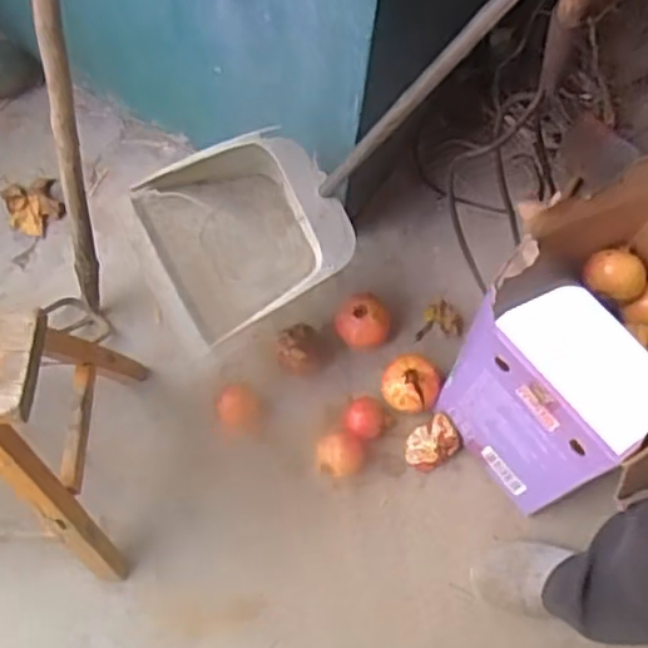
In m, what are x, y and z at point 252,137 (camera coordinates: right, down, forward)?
(-0.094, -0.243, 1.020)

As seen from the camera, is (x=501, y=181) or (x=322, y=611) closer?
(x=322, y=611)

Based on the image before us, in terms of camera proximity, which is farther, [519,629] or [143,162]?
[143,162]

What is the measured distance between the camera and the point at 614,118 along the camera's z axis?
54.79 inches

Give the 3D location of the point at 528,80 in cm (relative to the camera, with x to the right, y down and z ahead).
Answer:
(34.4, -40.9, 133.3)

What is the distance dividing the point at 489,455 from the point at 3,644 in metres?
0.761

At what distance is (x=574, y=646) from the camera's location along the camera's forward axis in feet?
3.664

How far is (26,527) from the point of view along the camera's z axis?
102.8cm

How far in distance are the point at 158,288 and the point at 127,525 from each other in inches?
14.83

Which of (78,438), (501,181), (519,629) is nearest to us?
(78,438)

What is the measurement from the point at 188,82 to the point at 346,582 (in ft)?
2.680

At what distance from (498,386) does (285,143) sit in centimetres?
42.5

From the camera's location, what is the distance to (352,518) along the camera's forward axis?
1.207 metres

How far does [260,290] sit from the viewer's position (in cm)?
108.0

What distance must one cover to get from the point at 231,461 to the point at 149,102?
0.635 meters

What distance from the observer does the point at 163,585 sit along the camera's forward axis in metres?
1.141

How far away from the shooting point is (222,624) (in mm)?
1127

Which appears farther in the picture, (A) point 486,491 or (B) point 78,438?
(A) point 486,491

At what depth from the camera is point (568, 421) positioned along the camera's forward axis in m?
0.932

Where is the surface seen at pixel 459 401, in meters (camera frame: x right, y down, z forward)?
(0.196, 0.113, 1.127)

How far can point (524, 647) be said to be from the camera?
44.12 inches

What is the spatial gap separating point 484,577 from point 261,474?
37.4 centimetres

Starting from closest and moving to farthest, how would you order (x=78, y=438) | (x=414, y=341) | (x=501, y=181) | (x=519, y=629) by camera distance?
(x=78, y=438)
(x=519, y=629)
(x=414, y=341)
(x=501, y=181)
